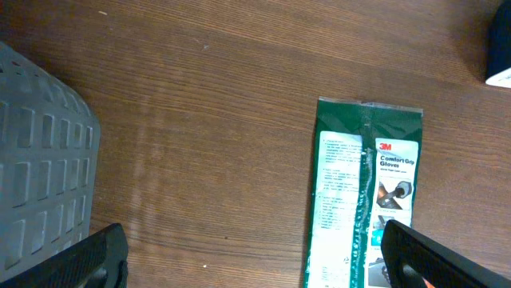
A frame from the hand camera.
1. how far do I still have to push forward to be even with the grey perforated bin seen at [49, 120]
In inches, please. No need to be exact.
5
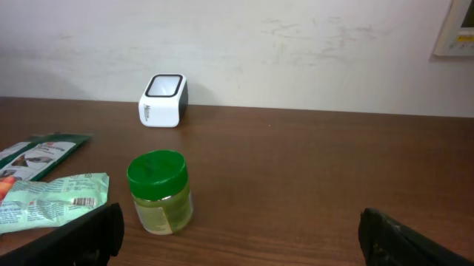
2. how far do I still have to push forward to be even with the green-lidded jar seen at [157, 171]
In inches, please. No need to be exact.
6
